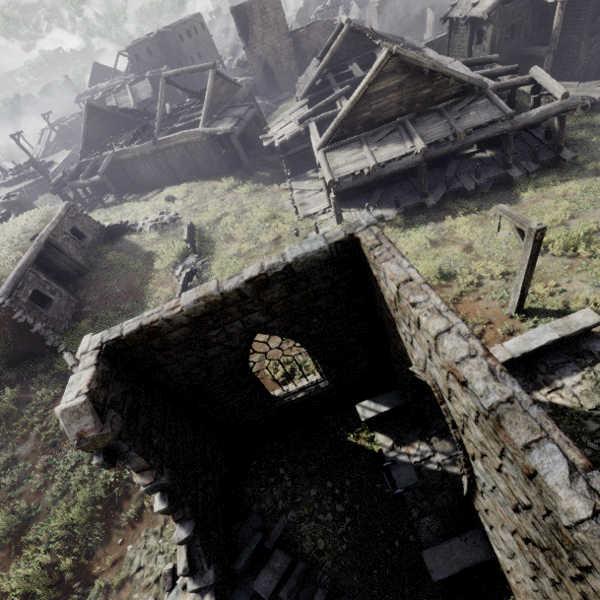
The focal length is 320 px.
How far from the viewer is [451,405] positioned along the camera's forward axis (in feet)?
14.6

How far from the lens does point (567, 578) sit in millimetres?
3108

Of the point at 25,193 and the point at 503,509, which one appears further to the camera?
the point at 25,193

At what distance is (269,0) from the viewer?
36.5 metres

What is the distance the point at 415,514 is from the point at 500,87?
61.9 feet

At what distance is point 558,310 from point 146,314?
37.0ft

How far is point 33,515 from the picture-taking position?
29.5ft

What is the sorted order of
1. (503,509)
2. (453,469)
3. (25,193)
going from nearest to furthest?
(503,509) → (453,469) → (25,193)

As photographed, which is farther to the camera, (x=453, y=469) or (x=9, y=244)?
(x=9, y=244)

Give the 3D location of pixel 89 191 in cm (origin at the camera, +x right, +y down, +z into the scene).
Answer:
(-2227, -1148, 3359)

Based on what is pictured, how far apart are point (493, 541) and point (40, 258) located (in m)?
20.6

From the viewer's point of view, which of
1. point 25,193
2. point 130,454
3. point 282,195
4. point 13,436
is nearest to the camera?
point 130,454

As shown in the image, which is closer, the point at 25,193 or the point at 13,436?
the point at 13,436

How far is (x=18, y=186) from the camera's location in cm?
3923

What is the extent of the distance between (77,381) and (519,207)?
1720cm

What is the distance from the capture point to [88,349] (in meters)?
5.93

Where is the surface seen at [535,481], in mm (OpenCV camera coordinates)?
(2183, 1677, 2898)

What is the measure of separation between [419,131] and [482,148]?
455cm

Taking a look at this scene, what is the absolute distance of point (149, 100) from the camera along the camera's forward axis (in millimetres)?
37788

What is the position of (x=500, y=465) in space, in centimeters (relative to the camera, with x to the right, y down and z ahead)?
(230, 189, 358)

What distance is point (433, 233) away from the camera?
46.3 ft

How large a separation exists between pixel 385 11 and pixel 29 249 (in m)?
54.8

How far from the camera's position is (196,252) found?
1789 centimetres
